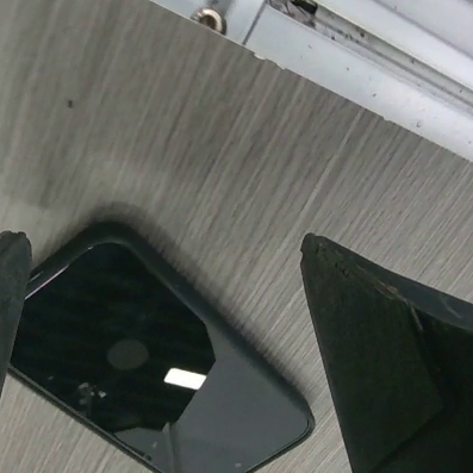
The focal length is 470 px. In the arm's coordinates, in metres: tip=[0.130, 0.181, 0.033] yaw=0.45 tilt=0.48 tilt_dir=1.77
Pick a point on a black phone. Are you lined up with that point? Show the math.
Black phone: pixel (122, 344)
Where the gripper would land: (157, 215)
Offset right in the picture: about -0.014 m
Offset up in the picture: about -0.053 m
Picture right, in the arm's axes = (cos(yaw), sin(yaw)) = (cos(0.45), sin(0.45)) = (0.900, 0.435)
Picture up, in the arm's axes = (-sin(yaw), cos(yaw)) = (-0.435, 0.900)
Move = offset right * picture right + offset up * picture up = -0.014 * (0.900, 0.435) + (-0.053) * (-0.435, 0.900) = (0.010, -0.054) m
Goal = tip + move = (0.130, 0.181) + (0.010, -0.054) = (0.140, 0.127) m
Length of the move = sqrt(0.010^2 + (-0.054)^2) = 0.055 m
Lined up (within 0.02 m)? 0.055 >= 0.02, so no
